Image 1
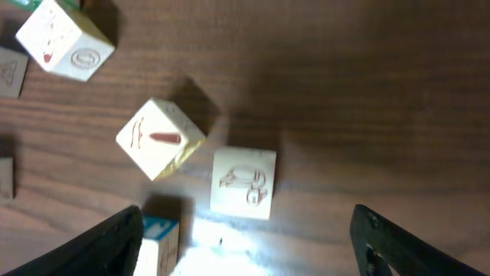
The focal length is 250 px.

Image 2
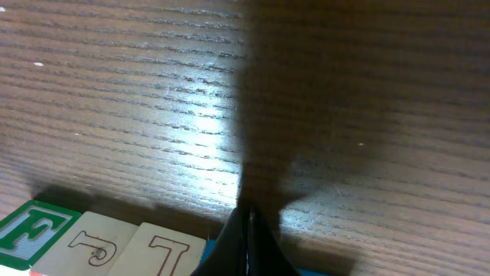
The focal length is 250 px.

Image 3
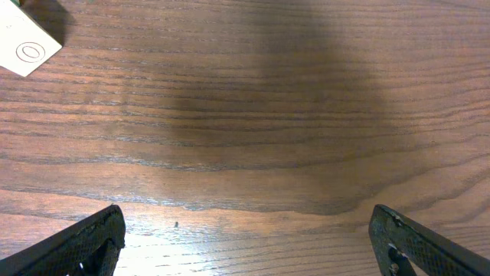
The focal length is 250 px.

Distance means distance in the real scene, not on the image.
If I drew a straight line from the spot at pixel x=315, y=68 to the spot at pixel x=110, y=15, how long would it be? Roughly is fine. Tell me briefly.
156 millimetres
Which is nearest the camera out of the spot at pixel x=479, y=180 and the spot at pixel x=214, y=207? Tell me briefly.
The spot at pixel x=214, y=207, I think.
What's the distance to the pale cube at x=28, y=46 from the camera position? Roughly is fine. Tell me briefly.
About 149 millimetres from the camera.
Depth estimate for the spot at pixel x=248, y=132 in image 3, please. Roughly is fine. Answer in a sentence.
That's 182 millimetres.
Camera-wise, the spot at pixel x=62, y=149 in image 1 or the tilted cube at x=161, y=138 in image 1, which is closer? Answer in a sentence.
The tilted cube at x=161, y=138 in image 1 is nearer the lens.
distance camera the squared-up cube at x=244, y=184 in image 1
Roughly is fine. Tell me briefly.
About 121 millimetres.
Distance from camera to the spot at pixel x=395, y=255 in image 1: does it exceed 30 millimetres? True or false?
true
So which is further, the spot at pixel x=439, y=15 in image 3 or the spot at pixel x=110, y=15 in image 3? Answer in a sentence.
The spot at pixel x=439, y=15 in image 3 is further away.
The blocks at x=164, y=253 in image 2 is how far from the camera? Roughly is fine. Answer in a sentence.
Its depth is about 102 millimetres.
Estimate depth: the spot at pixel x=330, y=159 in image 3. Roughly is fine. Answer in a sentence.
The depth is 190 millimetres.
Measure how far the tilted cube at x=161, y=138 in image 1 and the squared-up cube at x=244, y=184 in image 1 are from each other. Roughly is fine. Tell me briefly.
About 48 millimetres.
